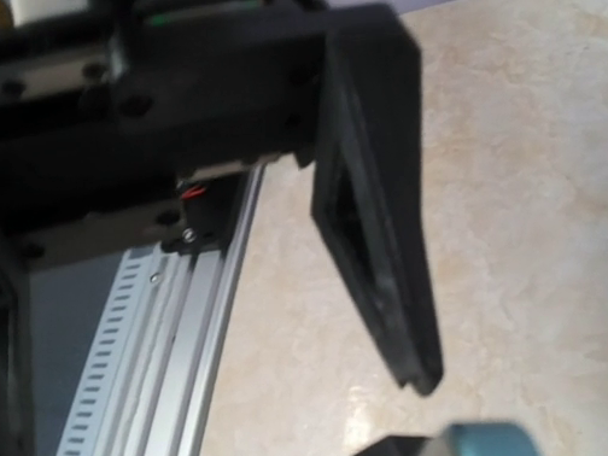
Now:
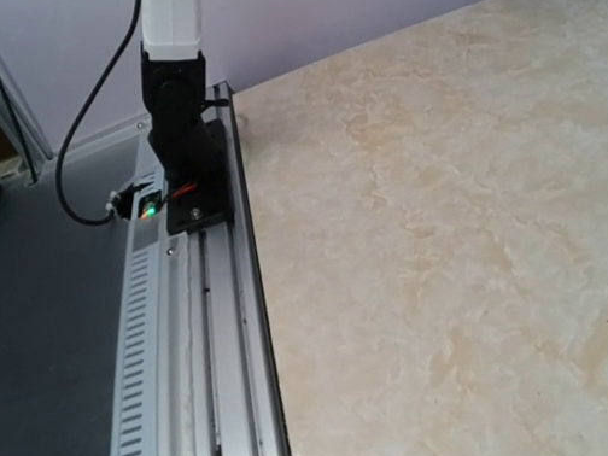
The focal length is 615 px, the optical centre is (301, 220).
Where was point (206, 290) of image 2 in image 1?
[173, 341]
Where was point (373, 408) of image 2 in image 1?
out of view
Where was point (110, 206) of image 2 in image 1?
hidden
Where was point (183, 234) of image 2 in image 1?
[175, 256]
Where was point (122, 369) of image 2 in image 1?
[74, 414]
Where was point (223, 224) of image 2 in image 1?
[216, 254]
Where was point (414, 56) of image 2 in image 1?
[514, 38]
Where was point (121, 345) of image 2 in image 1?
[82, 383]
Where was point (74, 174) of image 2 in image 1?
hidden
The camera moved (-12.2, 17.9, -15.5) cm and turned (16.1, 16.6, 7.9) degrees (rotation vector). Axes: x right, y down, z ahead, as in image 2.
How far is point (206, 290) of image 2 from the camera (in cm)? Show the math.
Match in image 1: (173, 341)
Lens distortion: small
Corrected for the turn = (173, 341) rotated by (-16.1, -16.6, -7.9) degrees = (-23, 600)
Shift in y = 600 - 290 = 310 px
Pixels from centre = 600 - 220 = 380 px
Depth = (focal length × move down - pixels from centre × move ahead) / shift = (615 × 17.9 - 380 × (-15.5)) / 310 = (11008.5 - (-5890)) / 310 = 16898.5 / 310 = 54.5 cm
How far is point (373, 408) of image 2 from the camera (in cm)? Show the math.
Match in image 1: out of view, so can't triangulate
Estimated depth ≈ 39.2 cm
